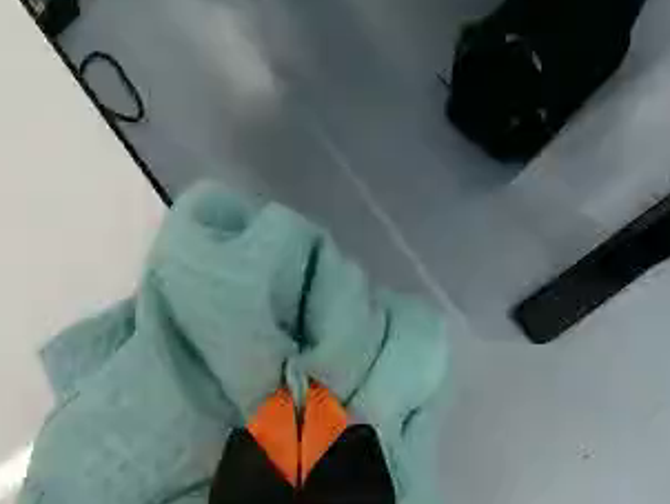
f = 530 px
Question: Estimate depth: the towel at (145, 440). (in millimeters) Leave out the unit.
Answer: 173

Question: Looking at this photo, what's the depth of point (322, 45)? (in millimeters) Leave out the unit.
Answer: 1185

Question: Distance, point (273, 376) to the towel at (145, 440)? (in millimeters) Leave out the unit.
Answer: 50

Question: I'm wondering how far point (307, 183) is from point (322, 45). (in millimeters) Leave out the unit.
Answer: 315

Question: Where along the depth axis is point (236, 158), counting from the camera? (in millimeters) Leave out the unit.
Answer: 1100

